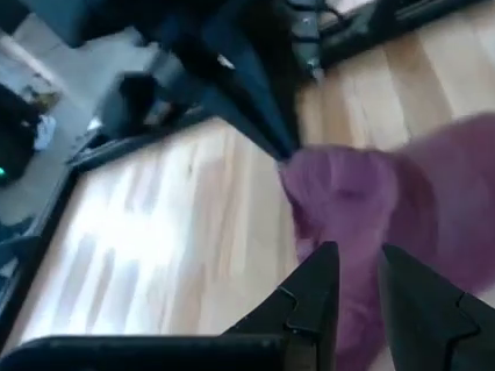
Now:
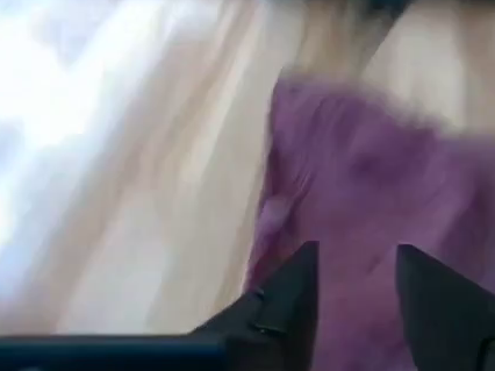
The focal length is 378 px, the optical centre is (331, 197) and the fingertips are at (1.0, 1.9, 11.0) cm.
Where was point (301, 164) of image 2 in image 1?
[311, 210]
